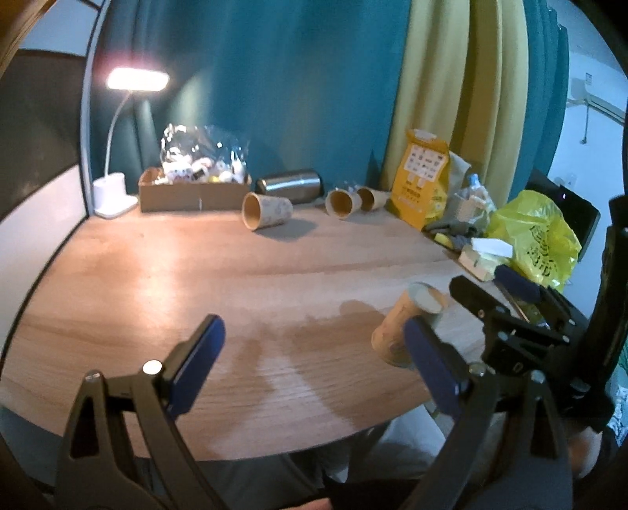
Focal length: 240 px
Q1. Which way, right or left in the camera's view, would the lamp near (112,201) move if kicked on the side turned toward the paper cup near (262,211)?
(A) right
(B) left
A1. (B) left

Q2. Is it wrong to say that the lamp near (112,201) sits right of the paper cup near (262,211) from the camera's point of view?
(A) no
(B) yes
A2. (B) yes

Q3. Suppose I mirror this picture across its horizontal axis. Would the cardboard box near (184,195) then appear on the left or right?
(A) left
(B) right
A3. (A) left

